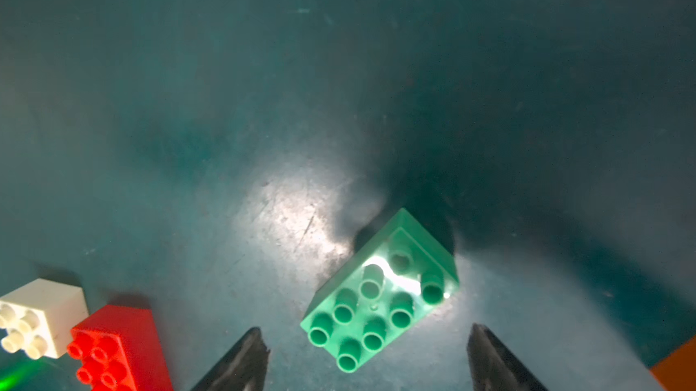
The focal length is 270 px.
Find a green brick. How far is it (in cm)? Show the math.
Location: (396, 280)
Opposite edges: (327, 351), (438, 242)
Size in the image = √((438 − 327)² + (351 − 242)²) = 156 px
Physical size ≈ 6.4 cm
Distance from the camera = focal length × physical size / size in the image = 270 × 6.4 / 156 = 11.1 cm
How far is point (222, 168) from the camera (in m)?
0.13
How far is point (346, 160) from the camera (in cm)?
12.1
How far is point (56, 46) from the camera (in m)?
0.13
